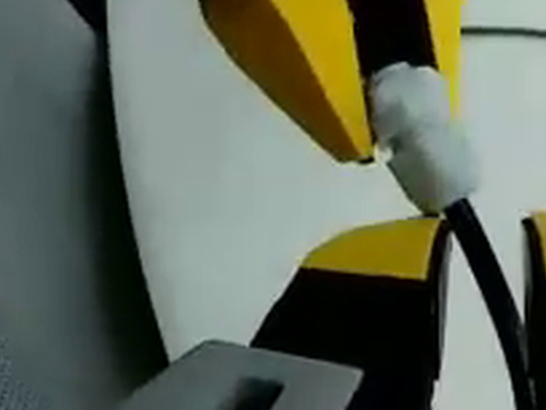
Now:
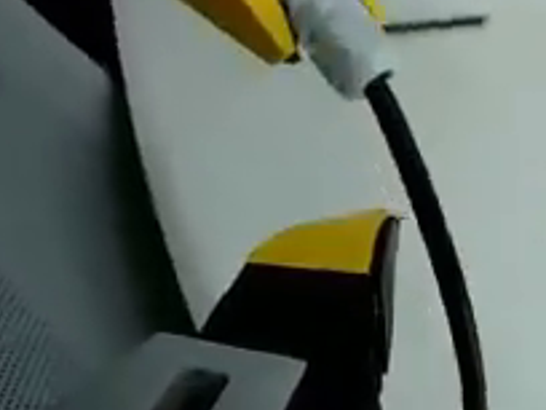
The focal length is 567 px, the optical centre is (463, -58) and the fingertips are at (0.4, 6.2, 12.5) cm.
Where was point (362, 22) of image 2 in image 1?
[449, 132]
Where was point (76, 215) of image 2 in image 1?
[45, 185]
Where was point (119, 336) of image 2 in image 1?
[82, 324]
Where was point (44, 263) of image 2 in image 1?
[8, 237]
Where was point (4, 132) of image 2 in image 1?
out of view
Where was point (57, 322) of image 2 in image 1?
[18, 308]
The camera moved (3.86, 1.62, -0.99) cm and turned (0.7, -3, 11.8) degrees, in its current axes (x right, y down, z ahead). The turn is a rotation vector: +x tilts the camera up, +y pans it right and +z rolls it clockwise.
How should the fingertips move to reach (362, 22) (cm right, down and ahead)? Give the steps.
Same point in image 1: (449, 132)
Lens distortion: small
Without the rotation = (449, 132) rotated by (-0.7, 3, -11.8) degrees = (519, 136)
Shift in x = 519 − 362 = 157 px
Pixels from centre = 519 − 463 = 56 px
Depth = (focal length × move right − pixels from centre × move ahead) / shift = (567 × 3.86 − 56 × (-0.99)) / 157 = (2188.62 − (-55.44)) / 157 = 2244.06 / 157 = 14.3 cm
Right of the camera = (x − centre x) × depth / focal length = (362 − 463) × 14.3 / 567 = -2.5 cm
Down from the camera = (y − centre y) × depth / focal length = (22 − (-58)) × 14.3 / 567 = 2.0 cm
From the fingertips = (right, down, depth) − fingertips = (-2.5, 2.0, 14.3) − (0.4, 6.2, 12.5) = (-2.9, -4.2, 1.8) cm
Between the fingers? no
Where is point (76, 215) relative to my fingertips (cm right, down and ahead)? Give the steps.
Same point in image 1: (45, 185)
Lens distortion: too large to triangulate
Depth ≈ 23.0 cm
Right of the camera ≈ -21.2 cm
Down from the camera ≈ 15.0 cm
From the fingertips = (right, down, depth) − fingertips = (-21.2, 15.0, 23.0) − (0.4, 6.2, 12.5) = (-21.6, 8.8, 10.5) cm
Between the fingers? no
